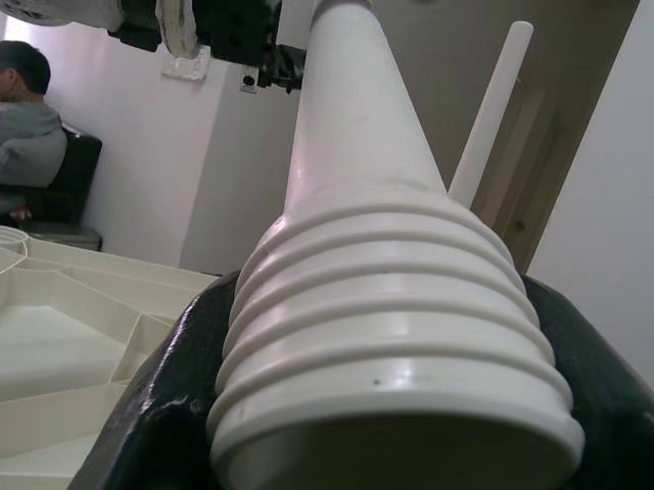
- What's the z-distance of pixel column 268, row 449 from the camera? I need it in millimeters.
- It's 58 mm away.
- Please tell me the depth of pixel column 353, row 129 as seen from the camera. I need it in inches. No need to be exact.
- I'd say 3 in.
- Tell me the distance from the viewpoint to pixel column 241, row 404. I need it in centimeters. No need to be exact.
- I'd say 6 cm.
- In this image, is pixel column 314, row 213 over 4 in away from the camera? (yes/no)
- no
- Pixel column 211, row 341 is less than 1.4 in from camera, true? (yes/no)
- no
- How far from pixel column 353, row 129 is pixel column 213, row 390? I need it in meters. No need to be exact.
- Just about 0.05 m.
